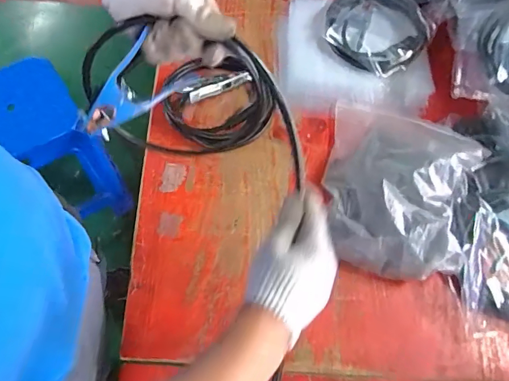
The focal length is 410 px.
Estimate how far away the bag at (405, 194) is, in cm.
73.4
